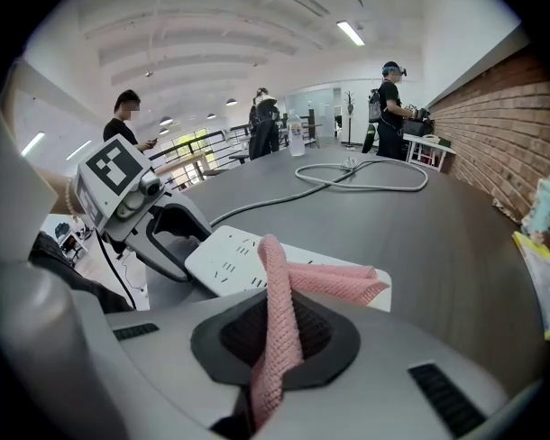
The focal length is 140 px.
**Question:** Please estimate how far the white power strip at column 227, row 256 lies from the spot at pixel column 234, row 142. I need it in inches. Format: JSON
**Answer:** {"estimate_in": 138.6}

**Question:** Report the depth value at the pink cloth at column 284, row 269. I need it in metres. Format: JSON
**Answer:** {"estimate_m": 0.098}

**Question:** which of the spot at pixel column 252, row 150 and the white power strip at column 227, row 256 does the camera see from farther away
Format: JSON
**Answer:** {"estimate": "spot at pixel column 252, row 150"}

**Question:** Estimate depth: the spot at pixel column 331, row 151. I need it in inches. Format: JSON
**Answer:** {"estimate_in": 22.5}

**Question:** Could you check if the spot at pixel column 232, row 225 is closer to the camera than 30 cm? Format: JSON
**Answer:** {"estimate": true}

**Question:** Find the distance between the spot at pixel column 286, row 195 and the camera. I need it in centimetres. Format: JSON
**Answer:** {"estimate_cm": 30.9}

